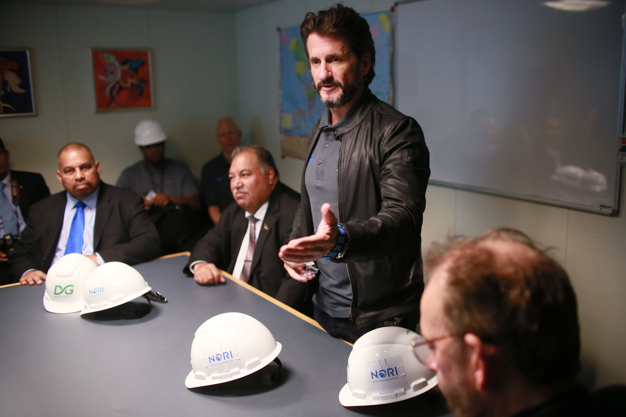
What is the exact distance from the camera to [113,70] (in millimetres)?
4836

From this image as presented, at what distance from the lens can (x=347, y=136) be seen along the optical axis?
175 centimetres

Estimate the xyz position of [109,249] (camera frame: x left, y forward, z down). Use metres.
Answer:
(1.09, 2.73, 0.22)

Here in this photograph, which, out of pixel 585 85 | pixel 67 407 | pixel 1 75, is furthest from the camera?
pixel 1 75

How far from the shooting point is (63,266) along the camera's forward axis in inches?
86.1

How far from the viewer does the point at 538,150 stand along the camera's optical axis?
8.51 feet

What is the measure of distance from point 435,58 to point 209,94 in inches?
116

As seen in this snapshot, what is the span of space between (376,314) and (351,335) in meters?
0.14

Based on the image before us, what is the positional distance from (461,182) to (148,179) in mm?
2998

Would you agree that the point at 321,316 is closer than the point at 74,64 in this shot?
Yes

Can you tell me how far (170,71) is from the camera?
203 inches

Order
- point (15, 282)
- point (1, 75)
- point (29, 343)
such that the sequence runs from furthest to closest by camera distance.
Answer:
1. point (1, 75)
2. point (15, 282)
3. point (29, 343)

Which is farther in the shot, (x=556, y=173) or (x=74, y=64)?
(x=74, y=64)

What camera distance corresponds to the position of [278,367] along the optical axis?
4.96 ft

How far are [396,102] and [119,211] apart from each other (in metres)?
1.94

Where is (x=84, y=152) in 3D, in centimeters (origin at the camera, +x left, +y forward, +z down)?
(132, 293, -32)

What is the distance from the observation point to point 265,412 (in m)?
1.36

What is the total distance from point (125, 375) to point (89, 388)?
0.11m

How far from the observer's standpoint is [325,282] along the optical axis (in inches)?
72.9

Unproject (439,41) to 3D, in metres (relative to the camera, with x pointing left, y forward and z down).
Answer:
(-0.78, 3.08, -1.02)

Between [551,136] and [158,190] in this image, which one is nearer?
[551,136]

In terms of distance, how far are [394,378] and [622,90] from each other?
68.1 inches

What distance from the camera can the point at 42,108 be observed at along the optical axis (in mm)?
4548
